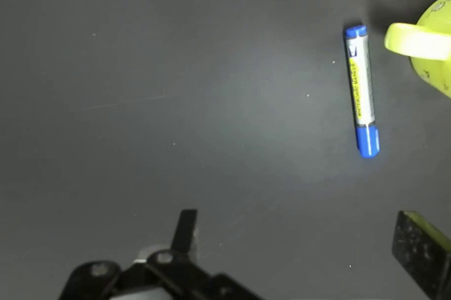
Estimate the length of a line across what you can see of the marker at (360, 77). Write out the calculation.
Physical size ≈ 12.9 cm
Endpoints: (355, 26), (369, 157)
Size in the image = √((369 − 355)² + (157 − 26)²) = 132 px
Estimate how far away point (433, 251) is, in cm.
13.1
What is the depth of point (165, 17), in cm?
33.6
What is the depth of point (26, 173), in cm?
42.9
